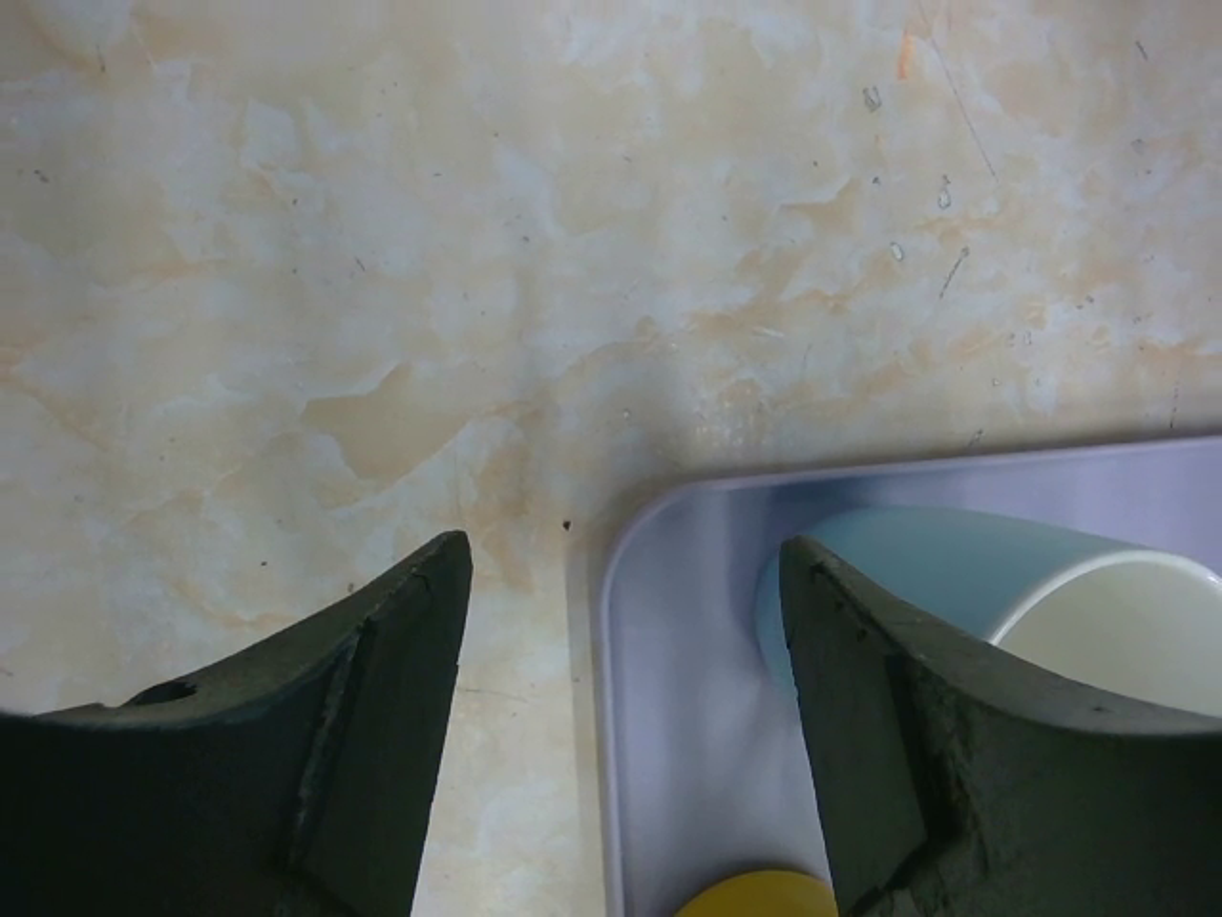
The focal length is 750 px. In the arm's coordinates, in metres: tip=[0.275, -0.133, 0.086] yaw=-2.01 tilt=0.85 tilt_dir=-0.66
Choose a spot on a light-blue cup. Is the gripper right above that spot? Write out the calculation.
Light-blue cup: pixel (1127, 621)
Going straight down, the gripper lands at: (570, 515)
Gap right in the picture ≈ 0.115 m
Gap up in the picture ≈ -0.020 m
Picture right, in the arm's axes = (cos(yaw), sin(yaw)) = (cos(-2.01), sin(-2.01)) = (-0.425, -0.905)
Picture up, in the arm's axes = (-sin(yaw), cos(yaw)) = (0.905, -0.425)
Move = gap right * picture right + gap up * picture up = 0.115 * (-0.425, -0.905) + (-0.020) * (0.905, -0.425) = (-0.067, -0.096) m
New position = tip + move = (0.275, -0.133) + (-0.067, -0.096) = (0.208, -0.229) m
Length of the move = sqrt((-0.067)^2 + (-0.096)^2) = 0.117 m
Lined up (within 0.02 m)? 0.117 >= 0.02, so no
